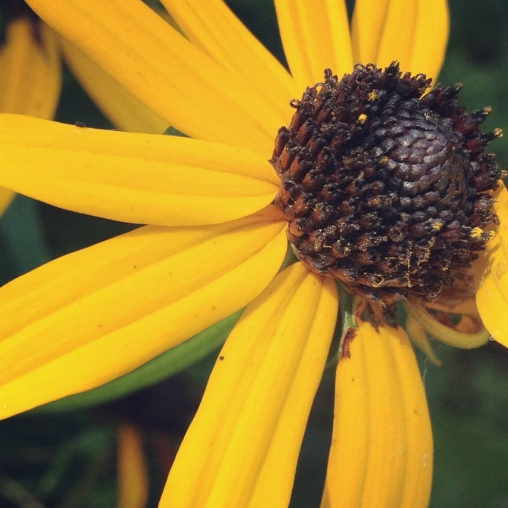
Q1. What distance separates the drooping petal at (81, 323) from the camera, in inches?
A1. 3.1

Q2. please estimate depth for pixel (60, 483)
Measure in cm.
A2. 10.8

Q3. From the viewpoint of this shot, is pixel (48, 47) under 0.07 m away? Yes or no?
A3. No

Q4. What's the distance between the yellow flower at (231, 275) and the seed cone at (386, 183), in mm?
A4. 13

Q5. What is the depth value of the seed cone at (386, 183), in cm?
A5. 8.3

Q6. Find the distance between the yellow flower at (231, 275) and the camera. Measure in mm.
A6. 81

